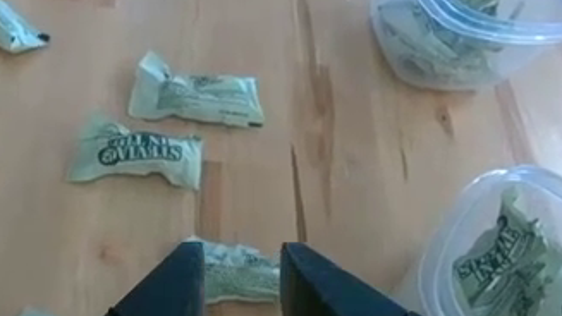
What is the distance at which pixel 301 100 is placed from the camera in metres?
0.274

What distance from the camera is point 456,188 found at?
27.7 cm

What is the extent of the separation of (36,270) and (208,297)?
63mm

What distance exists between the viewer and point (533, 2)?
29.3 cm

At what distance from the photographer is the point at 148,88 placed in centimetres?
24.1

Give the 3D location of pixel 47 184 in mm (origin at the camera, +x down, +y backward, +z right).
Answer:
(10, -208, -91)

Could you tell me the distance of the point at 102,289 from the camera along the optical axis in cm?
19.5

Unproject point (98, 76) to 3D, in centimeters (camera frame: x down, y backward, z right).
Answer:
(-3.7, -24.3, -8.1)

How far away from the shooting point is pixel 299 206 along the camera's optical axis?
24.2 cm

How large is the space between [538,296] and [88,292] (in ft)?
0.523

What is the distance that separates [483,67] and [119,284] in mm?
204

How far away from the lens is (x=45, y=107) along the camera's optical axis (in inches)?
8.87

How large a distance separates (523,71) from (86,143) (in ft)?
0.819

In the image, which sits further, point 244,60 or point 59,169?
point 244,60

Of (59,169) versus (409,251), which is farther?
(409,251)

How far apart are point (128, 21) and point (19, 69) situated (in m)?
0.059

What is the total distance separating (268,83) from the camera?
273 millimetres

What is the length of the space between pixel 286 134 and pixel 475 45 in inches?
3.69

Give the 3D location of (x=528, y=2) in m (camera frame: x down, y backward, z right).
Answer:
(-0.075, -0.294, 0.119)

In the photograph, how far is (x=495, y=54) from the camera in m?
0.278

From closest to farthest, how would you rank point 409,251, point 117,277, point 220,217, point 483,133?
point 117,277, point 220,217, point 409,251, point 483,133

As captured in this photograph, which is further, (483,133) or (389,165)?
(483,133)

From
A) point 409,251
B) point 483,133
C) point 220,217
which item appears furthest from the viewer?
point 483,133
